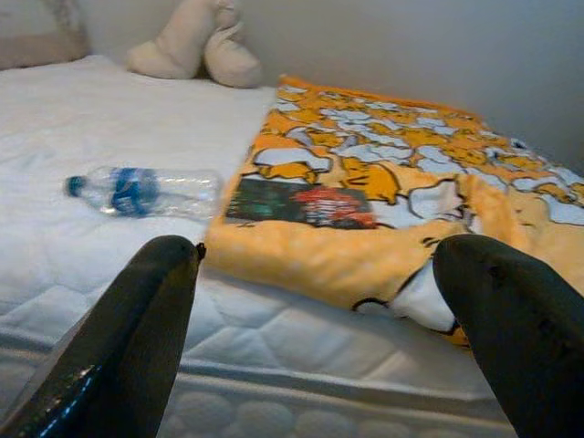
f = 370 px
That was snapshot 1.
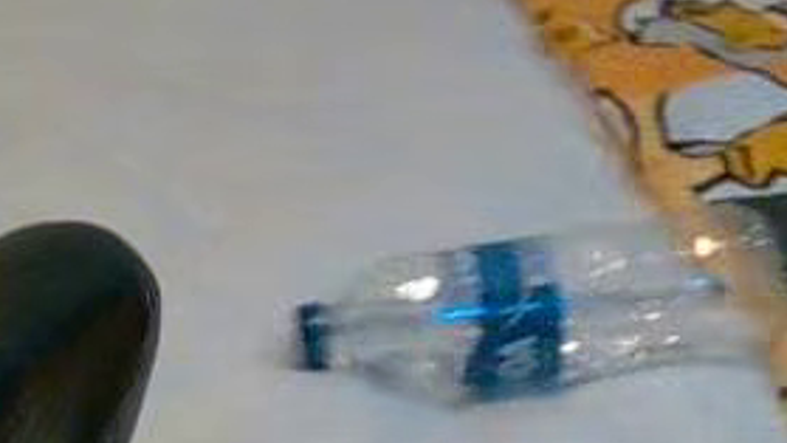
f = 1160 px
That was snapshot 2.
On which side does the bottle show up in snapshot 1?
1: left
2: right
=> 1
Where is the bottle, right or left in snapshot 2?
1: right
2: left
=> 1
